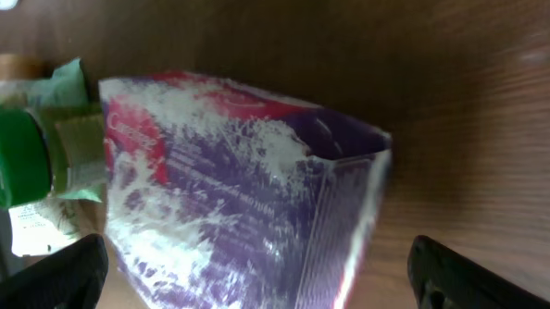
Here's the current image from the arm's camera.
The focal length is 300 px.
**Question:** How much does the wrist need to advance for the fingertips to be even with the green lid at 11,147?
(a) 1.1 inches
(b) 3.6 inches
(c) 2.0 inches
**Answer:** (b) 3.6 inches

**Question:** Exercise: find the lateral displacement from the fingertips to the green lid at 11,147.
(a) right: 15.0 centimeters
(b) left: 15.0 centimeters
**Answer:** (b) left: 15.0 centimeters

